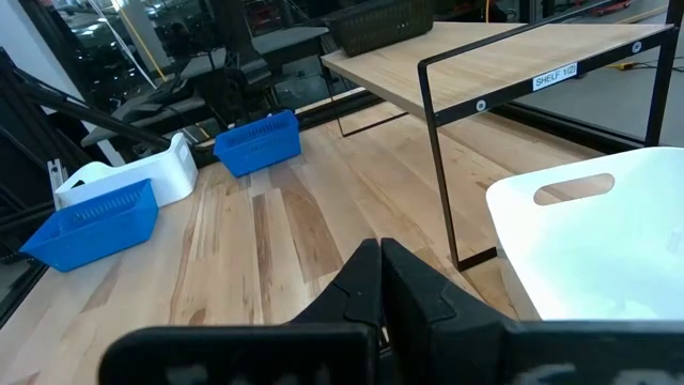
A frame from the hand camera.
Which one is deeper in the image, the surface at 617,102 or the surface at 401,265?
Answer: The surface at 617,102.
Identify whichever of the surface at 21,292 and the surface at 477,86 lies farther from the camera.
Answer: The surface at 21,292.
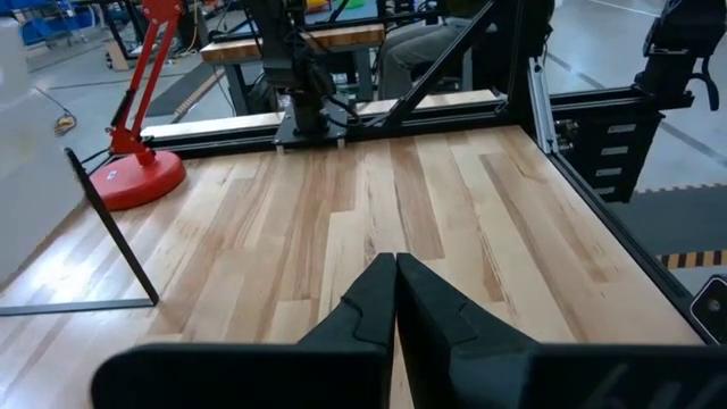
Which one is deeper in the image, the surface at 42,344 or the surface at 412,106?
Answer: The surface at 412,106.
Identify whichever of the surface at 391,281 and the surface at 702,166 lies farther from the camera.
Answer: The surface at 702,166.
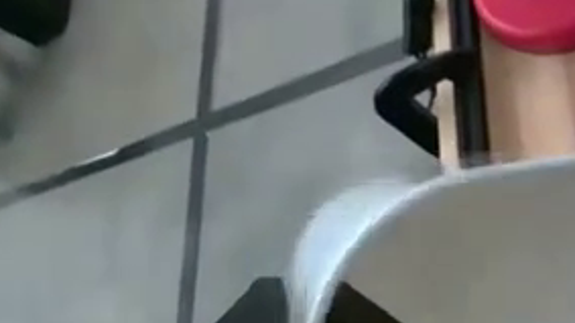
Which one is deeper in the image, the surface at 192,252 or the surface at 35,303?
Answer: The surface at 35,303.
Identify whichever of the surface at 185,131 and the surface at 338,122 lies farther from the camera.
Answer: The surface at 185,131.
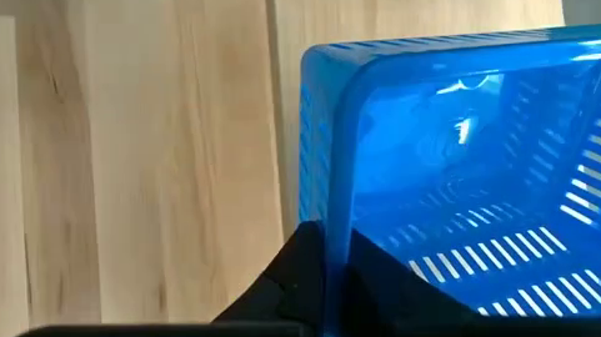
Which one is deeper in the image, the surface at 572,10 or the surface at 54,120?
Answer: The surface at 572,10.
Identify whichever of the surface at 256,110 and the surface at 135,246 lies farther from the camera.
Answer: The surface at 256,110.
